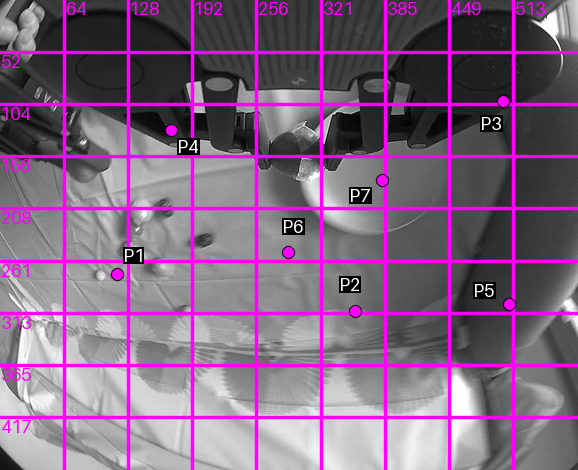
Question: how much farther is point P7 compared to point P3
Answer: 307 mm

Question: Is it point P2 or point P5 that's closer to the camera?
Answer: point P5

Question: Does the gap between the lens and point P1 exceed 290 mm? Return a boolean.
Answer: true

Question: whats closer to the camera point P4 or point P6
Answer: point P4

